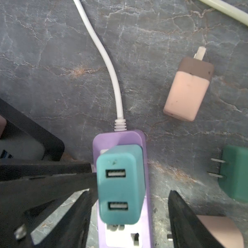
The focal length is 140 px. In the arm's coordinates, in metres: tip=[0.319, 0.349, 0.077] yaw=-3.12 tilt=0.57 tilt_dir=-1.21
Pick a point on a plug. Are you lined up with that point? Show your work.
Plug: at (120, 184)
Spot straight below the gripper: (127, 199)
Error right in the image ~ -0.002 m
Error up in the image ~ 0.013 m
Image right, in the arm's axes = (cos(yaw), sin(yaw)) = (cos(-3.12), sin(-3.12)) = (-1.000, -0.022)
Image up, in the arm's axes = (-sin(yaw), cos(yaw)) = (0.022, -1.000)
Move = error right * image right + error up * image up = -0.002 * (-1.000, -0.022) + 0.013 * (0.022, -1.000) = (0.002, -0.013) m
New position = tip + move = (0.319, 0.349) + (0.002, -0.013) = (0.321, 0.336) m
Distance to move = sqrt(0.002**2 + (-0.013)**2) = 0.013 m
Lined up (within 0.02 m)? 0.013 < 0.02, so yes
